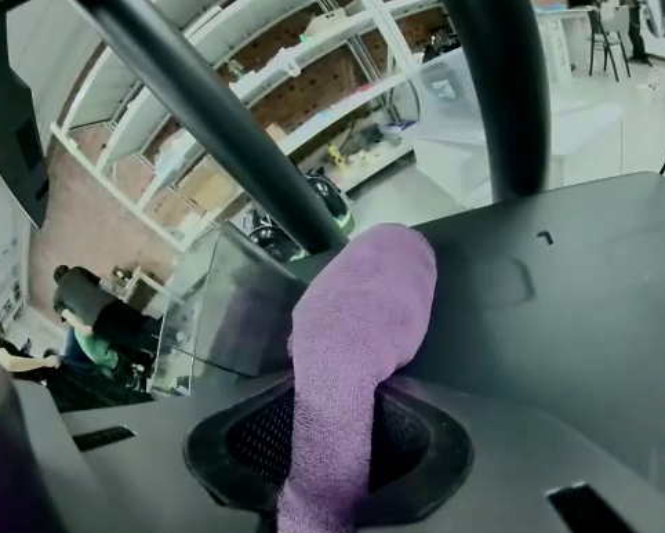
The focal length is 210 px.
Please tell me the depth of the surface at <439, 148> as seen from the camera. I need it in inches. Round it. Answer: Around 34 in.
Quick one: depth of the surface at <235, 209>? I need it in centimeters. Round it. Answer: I'd estimate 197 cm.
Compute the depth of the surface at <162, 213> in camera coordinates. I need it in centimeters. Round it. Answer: Roughly 180 cm from the viewpoint.
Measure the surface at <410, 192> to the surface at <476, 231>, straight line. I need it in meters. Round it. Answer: Close to 1.24 m.
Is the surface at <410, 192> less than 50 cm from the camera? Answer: no
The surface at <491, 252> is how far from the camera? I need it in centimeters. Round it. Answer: It's roughly 11 cm from the lens.
